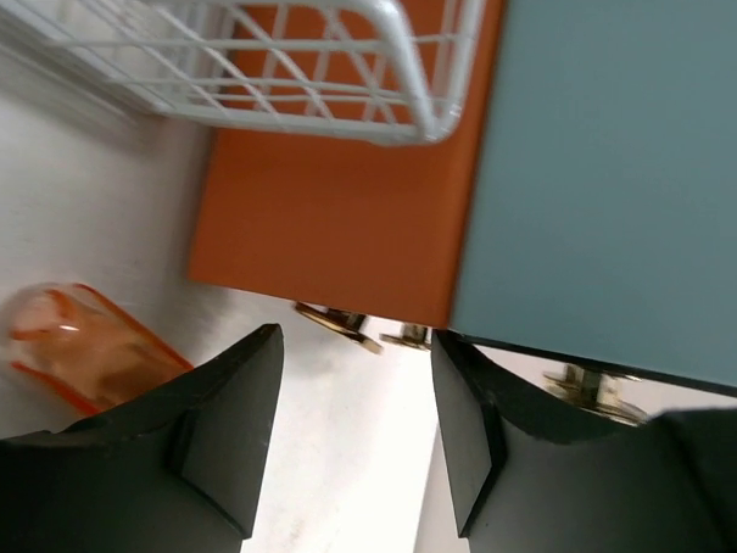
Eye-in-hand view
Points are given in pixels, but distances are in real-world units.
point <659, 228> / point <598, 107> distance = 1.1 inches
distance between point <384, 191> and point <244, 379> = 2.1 inches
point <113, 253> ↔ point <591, 99> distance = 4.4 inches
lens-to-point <659, 228> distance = 3.6 inches
distance from camera to point <591, 99> = 3.8 inches
point <322, 178> depth value = 4.5 inches
